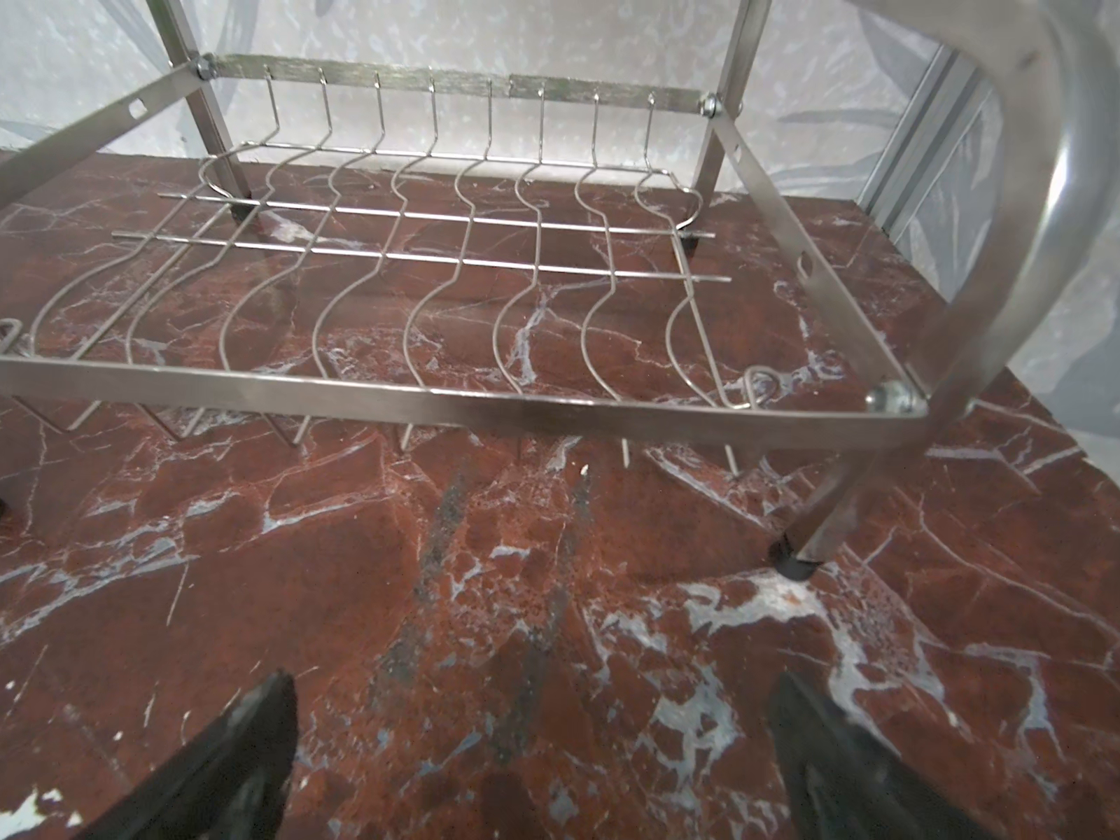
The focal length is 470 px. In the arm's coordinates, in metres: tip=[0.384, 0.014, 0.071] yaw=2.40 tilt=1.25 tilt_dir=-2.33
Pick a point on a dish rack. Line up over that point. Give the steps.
Dish rack: pixel (1037, 45)
Where the gripper would land: (521, 765)
Gap right in the image ≈ 0.102 m
Gap up in the image ≈ 0.092 m
Image right, in the arm's axes = (cos(yaw), sin(yaw)) = (cos(2.40), sin(2.40)) = (-0.737, 0.675)
Image up, in the arm's axes = (-sin(yaw), cos(yaw)) = (-0.675, -0.737)
Move = gap right * image right + gap up * image up = 0.102 * (-0.737, 0.675) + 0.092 * (-0.675, -0.737) = (-0.137, 0.001) m
New position = tip + move = (0.384, 0.014) + (-0.137, 0.001) = (0.247, 0.015) m
Length of the move = sqrt((-0.137)^2 + 0.001^2) = 0.137 m
Lined up before moving (within 0.02 m)? 0.137 >= 0.02, so no
